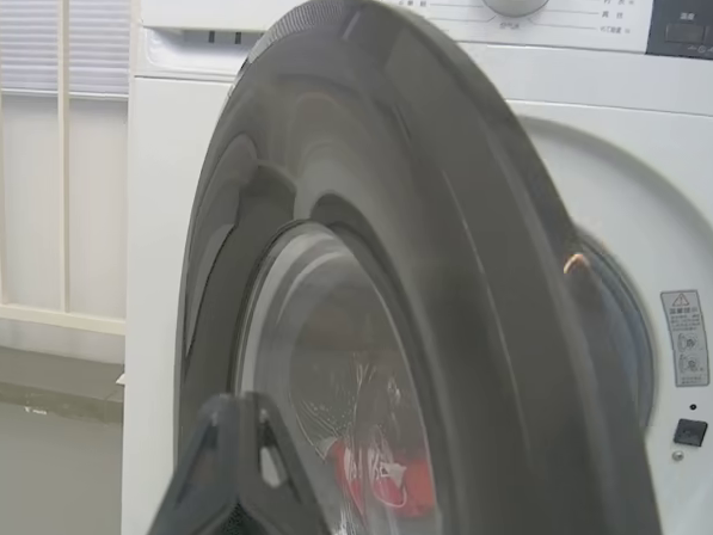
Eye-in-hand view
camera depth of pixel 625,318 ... 1.6 ft.
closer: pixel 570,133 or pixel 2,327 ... Pixel 570,133.
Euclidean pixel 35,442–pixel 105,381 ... 0.9 ft.
